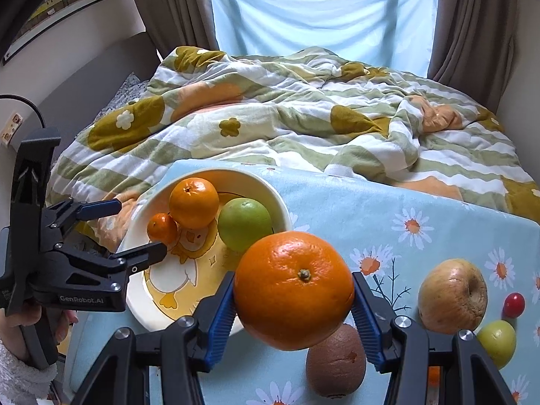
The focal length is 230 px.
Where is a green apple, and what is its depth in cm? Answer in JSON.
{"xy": [243, 221], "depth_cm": 20.0}
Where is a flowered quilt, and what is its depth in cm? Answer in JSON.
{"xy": [315, 110], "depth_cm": 60.4}
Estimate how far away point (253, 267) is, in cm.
9.6
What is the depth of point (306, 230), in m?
0.247
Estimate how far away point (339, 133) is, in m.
0.596
